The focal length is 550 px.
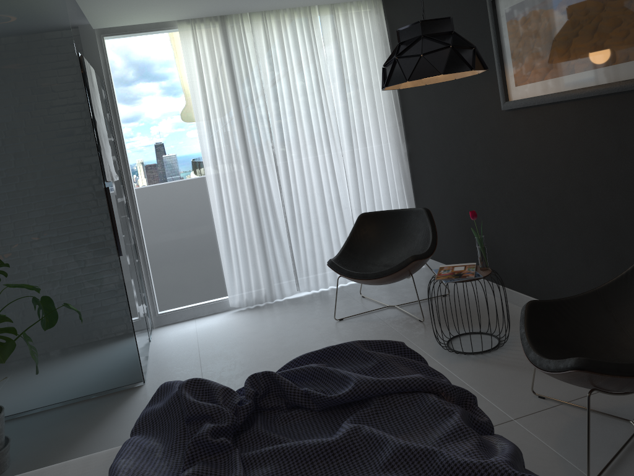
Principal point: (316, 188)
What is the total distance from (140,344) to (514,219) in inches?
103

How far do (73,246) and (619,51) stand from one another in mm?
3155

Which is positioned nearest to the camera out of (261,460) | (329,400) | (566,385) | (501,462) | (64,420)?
(501,462)

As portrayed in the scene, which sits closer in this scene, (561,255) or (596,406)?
(596,406)

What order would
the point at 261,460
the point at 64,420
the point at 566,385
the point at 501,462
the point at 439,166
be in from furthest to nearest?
the point at 439,166 > the point at 64,420 > the point at 566,385 > the point at 261,460 > the point at 501,462

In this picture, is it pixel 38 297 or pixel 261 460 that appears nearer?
pixel 261 460

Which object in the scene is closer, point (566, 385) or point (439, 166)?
point (566, 385)

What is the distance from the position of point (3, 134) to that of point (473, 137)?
3047 millimetres

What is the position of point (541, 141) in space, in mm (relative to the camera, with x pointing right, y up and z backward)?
(1317, 282, -3208)

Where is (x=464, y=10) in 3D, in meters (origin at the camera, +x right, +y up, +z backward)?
(1.01, 1.22, -3.73)

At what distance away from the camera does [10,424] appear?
3208 millimetres

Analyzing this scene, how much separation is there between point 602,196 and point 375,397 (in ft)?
6.19

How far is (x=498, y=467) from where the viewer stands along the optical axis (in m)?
1.20

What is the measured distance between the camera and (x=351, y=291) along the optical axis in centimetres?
475

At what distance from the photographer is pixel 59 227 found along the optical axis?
130 inches

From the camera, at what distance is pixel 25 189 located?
3.25 metres

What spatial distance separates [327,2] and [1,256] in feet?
10.3

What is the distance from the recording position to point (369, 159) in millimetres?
5001

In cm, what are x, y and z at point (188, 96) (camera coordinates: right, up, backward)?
(-110, 79, -468)

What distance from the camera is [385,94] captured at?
496 cm

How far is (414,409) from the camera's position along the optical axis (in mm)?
1524

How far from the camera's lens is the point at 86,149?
3325 millimetres

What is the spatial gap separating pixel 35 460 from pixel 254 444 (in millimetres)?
1818
